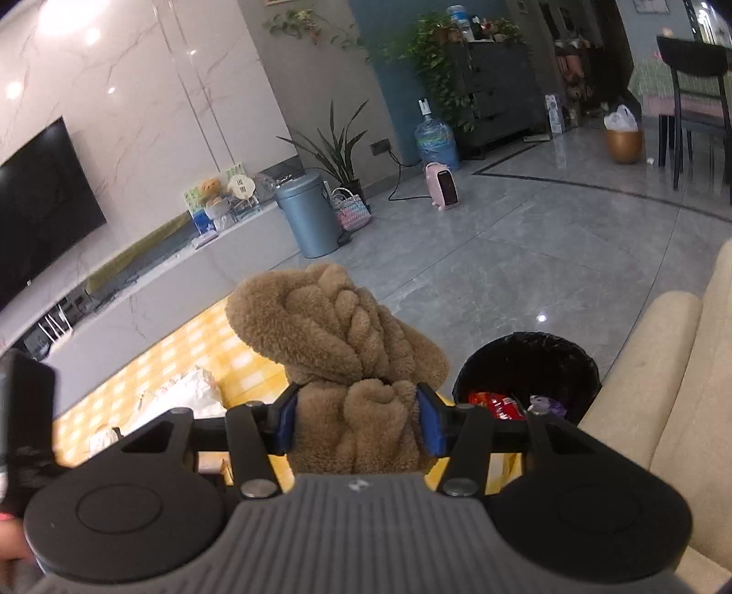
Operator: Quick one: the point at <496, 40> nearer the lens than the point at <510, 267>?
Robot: No
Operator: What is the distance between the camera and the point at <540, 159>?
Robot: ~2.11 metres
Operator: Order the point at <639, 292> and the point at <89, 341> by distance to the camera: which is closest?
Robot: The point at <639, 292>
